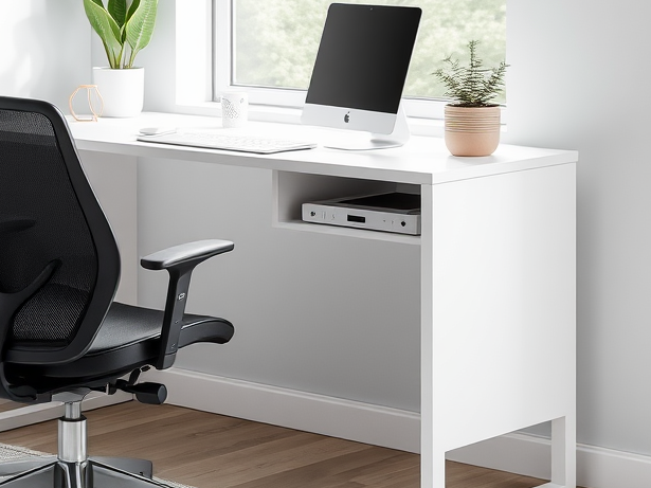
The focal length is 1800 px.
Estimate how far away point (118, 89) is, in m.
4.81
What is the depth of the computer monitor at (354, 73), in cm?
419.9
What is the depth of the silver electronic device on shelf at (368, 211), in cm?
386.9
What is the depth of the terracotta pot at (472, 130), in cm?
388.3
